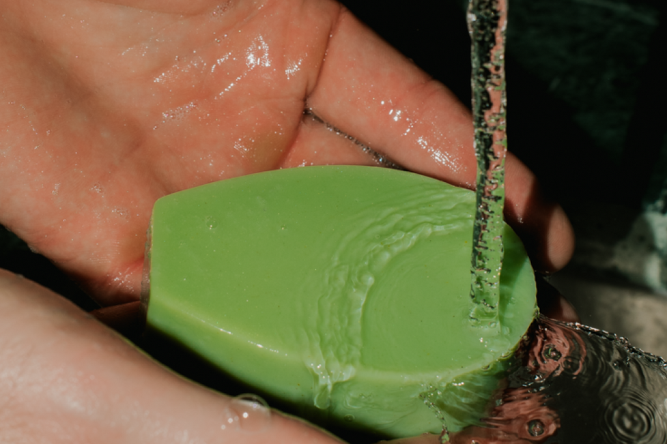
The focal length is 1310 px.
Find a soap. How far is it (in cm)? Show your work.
Position in the image: (338, 293)
Edges: (149, 243), (518, 341)
Apparent size = √((518 − 149)² + (341 − 243)²) = 382 px
Physical size ≈ 8.2 cm
Distance from the camera = focal length × physical size ÷ apparent size = 1310 × 8.2 ÷ 382 = 28.1 cm
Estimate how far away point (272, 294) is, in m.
0.279
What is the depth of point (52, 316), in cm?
24.5
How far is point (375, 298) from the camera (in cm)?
28.4
